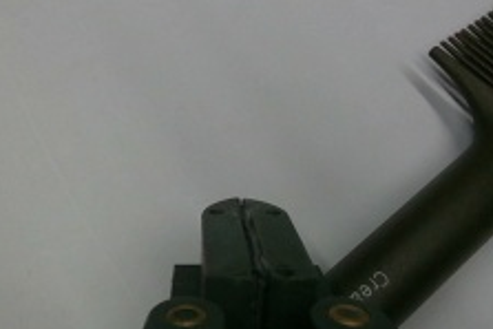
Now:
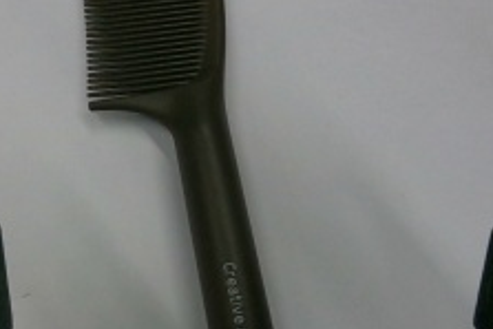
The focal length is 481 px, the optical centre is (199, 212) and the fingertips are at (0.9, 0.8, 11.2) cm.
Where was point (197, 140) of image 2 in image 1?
[489, 170]
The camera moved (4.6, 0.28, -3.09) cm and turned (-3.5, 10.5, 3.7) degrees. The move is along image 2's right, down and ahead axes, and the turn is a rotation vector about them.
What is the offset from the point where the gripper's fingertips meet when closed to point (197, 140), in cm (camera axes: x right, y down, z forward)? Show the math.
Match in image 1: (489, 170)
Lens distortion: small
Without the rotation = (489, 170) rotated by (3.5, -10.5, -3.7) degrees = (378, 130)
Shift in x = 378 − 197 = 181 px
Pixels from centre = 378 − 199 = 179 px
Depth = (focal length × move right − pixels from centre × move ahead) / shift = (481 × 4.6 − 179 × (-3.09)) / 181 = (2212.6 − (-553.11)) / 181 = 2765.71 / 181 = 15.3 cm
Right of the camera = (x − centre x) × depth / focal length = (197 − 199) × 15.3 / 481 = -0.1 cm
Down from the camera = (y − centre y) × depth / focal length = (140 − 212) × 15.3 / 481 = -2.3 cm
From the fingertips = (right, down, depth) − fingertips = (-0.1, -2.3, 15.3) − (0.9, 0.8, 11.2) = (-1.0, -3.1, 4.1) cm
Between the fingers? no
